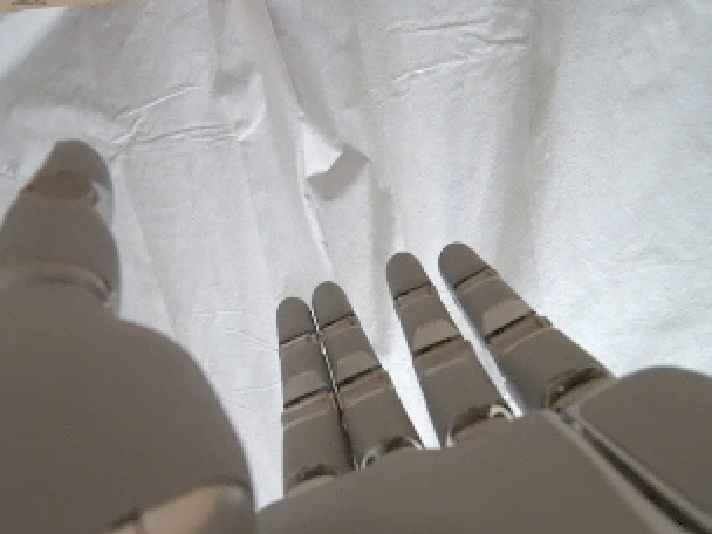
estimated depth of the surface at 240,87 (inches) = 26.5
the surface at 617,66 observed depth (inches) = 21.7
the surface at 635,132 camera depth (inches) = 22.3
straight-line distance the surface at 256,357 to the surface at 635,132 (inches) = 21.8
